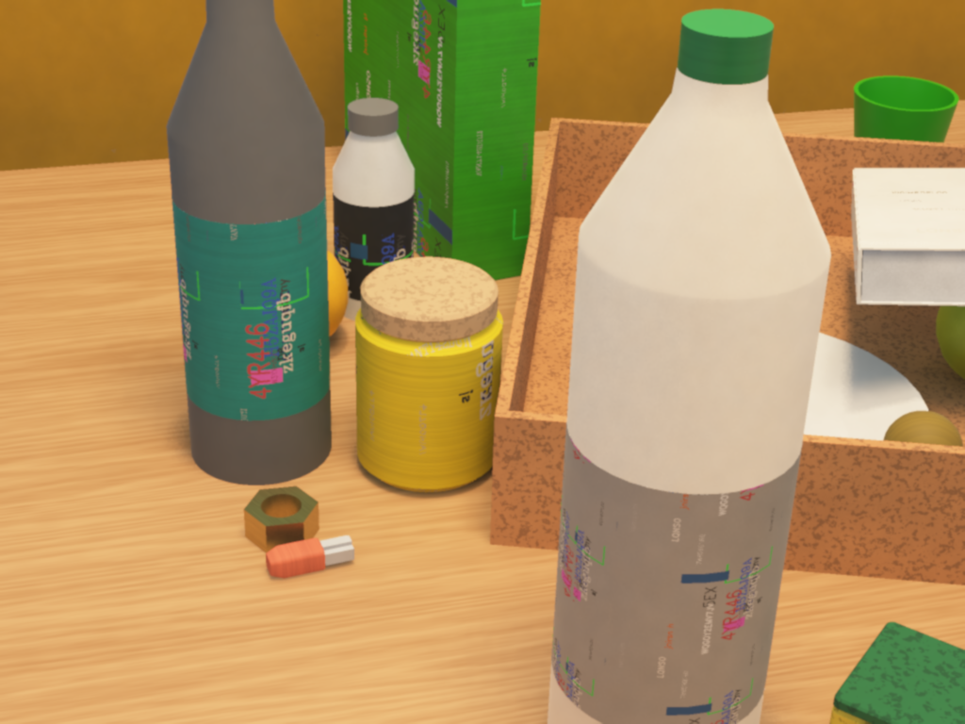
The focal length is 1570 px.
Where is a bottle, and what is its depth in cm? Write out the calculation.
Location: (687, 401)
Endpoints: (571, 362), (812, 378)
Span in pixels = √((812 - 571)² + (378 - 362)²) = 242 px
Physical span ≈ 8.5 cm
Distance from the camera = focal length · physical span / span in pixels = 1570 · 8.5 / 242 = 55.1 cm
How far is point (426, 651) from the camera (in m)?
0.71
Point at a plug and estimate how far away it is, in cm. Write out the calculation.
Location: (308, 556)
Endpoints: (267, 564), (353, 546)
Span in pixels = √((353 - 267)² + (564 - 546)²) = 88 px
Physical span ≈ 4.2 cm
Distance from the camera = focal length · physical span / span in pixels = 1570 · 4.2 / 88 = 74.9 cm
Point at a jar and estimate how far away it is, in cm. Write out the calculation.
Location: (427, 372)
Endpoints: (429, 257), (429, 491)
Span in pixels = 491 - 257 = 234 px
Physical span ≈ 12.2 cm
Distance from the camera = focal length · physical span / span in pixels = 1570 · 12.2 / 234 = 81.9 cm
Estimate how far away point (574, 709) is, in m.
0.62
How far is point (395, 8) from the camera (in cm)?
101.8
